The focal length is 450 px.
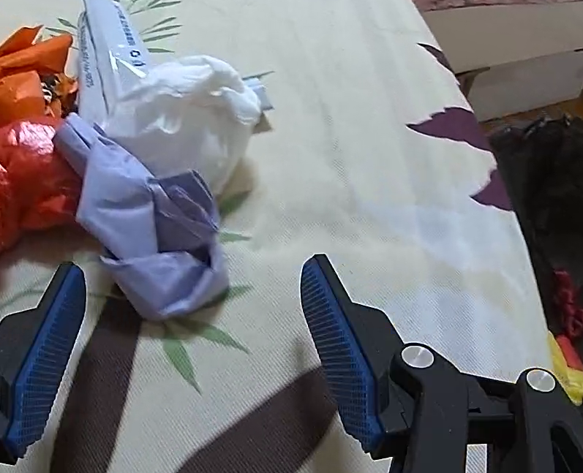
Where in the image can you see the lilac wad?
[156,230]

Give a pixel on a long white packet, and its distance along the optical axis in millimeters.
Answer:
[106,54], 171 millimeters

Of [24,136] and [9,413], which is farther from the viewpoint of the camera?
[24,136]

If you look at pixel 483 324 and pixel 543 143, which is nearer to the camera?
pixel 483 324

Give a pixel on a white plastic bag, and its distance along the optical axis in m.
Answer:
(186,113), 0.130 m

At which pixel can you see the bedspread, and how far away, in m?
(259, 18), 0.237 m

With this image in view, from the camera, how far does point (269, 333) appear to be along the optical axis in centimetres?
13.6

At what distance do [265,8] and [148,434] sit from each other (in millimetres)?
234

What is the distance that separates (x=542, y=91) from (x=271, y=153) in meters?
1.329

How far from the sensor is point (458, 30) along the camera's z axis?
0.780 m

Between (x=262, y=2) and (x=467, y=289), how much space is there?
0.204 m

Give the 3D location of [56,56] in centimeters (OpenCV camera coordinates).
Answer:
(-10.0, -7.7, 16.4)

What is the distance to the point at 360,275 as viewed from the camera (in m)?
0.151

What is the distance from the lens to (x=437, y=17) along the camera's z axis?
0.731m

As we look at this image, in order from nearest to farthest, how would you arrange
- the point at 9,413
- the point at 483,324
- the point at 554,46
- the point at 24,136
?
1. the point at 9,413
2. the point at 24,136
3. the point at 483,324
4. the point at 554,46

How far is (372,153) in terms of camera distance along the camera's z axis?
7.23 inches

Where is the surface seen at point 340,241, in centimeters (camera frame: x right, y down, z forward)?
(1.7, 0.2, 15.8)

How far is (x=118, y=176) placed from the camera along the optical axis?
121 mm

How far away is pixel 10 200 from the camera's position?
124 mm

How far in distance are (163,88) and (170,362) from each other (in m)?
0.083

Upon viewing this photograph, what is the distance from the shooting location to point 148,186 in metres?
0.123
